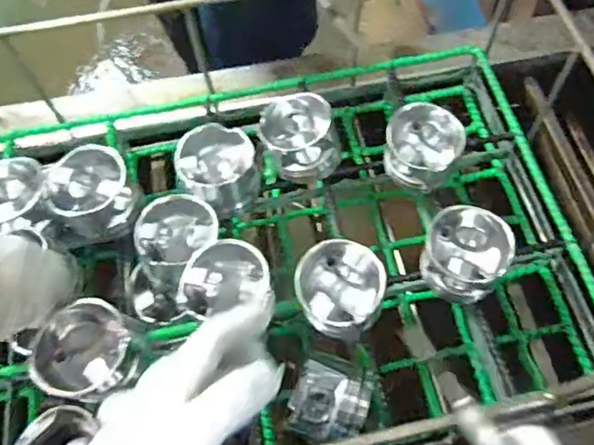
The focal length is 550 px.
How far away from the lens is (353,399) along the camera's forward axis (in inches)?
23.33

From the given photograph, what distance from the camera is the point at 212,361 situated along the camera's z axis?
39.3 centimetres

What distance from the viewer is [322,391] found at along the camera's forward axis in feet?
1.95

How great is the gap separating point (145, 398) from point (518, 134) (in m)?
0.55

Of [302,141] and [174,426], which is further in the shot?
[302,141]

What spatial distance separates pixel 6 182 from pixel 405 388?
1.732 feet

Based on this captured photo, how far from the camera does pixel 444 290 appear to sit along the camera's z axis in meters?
0.60

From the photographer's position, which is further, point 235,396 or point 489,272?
point 489,272

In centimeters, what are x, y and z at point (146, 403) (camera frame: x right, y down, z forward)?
(-9.5, 11.5, 37.5)

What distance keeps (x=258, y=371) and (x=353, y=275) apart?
0.748 feet

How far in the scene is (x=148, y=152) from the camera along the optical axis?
2.727 ft

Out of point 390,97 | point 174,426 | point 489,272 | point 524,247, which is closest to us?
point 174,426

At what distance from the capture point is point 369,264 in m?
0.57

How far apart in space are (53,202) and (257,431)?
345 millimetres

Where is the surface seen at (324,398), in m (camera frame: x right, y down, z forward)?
(0.031, 0.183, 0.593)

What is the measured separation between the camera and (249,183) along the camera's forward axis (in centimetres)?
65.8

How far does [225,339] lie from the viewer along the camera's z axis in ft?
1.33

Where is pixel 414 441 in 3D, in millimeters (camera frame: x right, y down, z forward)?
(133, 242, 625)

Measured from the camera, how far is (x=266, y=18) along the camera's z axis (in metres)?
1.03

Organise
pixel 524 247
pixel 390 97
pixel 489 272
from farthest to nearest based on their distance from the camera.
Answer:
1. pixel 390 97
2. pixel 524 247
3. pixel 489 272

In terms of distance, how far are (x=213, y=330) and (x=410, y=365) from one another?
1.127 feet

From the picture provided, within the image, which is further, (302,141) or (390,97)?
(390,97)

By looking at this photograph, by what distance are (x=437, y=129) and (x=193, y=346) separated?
392mm
